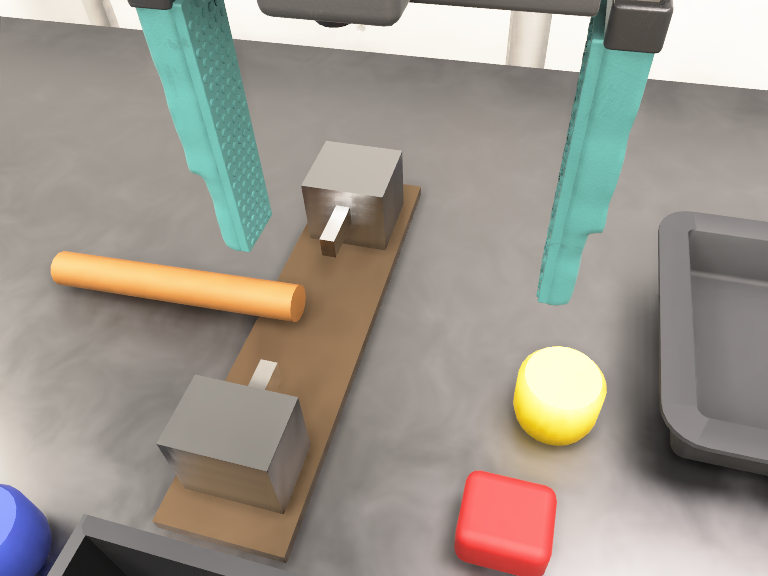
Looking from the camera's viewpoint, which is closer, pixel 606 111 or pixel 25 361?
pixel 606 111

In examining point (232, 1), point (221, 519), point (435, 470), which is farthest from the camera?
point (232, 1)

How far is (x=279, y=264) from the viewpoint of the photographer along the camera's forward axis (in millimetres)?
566

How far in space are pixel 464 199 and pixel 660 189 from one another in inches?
7.39

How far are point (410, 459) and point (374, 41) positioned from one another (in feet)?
2.59

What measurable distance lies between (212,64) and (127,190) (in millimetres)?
492

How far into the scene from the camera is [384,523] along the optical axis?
1.335 ft

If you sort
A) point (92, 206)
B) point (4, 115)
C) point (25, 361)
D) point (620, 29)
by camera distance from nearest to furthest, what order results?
1. point (620, 29)
2. point (25, 361)
3. point (92, 206)
4. point (4, 115)

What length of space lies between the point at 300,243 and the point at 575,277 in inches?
15.04

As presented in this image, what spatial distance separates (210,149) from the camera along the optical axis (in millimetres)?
215

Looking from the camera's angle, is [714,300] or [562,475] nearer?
[562,475]

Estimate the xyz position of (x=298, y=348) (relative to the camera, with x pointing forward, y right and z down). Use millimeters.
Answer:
(491, -66, 47)

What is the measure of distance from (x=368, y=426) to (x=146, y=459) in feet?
0.51

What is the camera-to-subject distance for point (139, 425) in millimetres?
463

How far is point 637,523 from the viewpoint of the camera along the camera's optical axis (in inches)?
15.75

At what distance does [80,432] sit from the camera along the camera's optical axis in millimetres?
461

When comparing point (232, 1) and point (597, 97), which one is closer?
point (597, 97)

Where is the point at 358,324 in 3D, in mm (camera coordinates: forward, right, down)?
(504, -20, 29)

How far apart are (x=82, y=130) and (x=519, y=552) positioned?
64.4cm

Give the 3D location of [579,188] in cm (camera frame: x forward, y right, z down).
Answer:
(18.6, 5.7, -2.9)

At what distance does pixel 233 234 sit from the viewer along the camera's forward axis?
0.800 ft

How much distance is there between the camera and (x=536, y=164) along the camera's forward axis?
645 mm

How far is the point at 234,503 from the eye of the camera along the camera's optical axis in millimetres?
410
